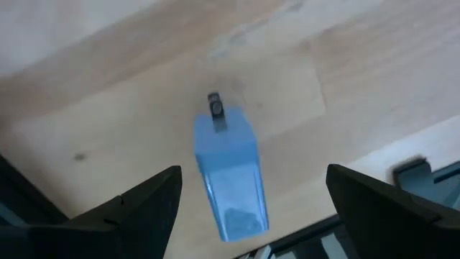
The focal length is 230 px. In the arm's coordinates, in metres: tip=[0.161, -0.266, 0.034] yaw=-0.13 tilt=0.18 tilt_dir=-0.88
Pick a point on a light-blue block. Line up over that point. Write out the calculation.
Light-blue block: pixel (230, 180)
Where the gripper would land: (252, 169)
Error right in the image ≈ -0.010 m
Error up in the image ≈ -0.005 m
Image right, in the arm's axes = (cos(yaw), sin(yaw)) = (cos(-0.13), sin(-0.13)) = (0.992, -0.130)
Image up, in the arm's axes = (-sin(yaw), cos(yaw)) = (0.130, 0.992)
Move = error right · image right + error up · image up = -0.010 · (0.992, -0.130) + (-0.005) · (0.130, 0.992) = (-0.011, -0.004) m
Goal = tip + move = (0.161, -0.266) + (-0.011, -0.004) = (0.150, -0.270) m
Distance to move = √((-0.011)² + (-0.004)²) = 0.012 m
Lined up before moving (within 0.02 m)? 0.012 < 0.02, so yes
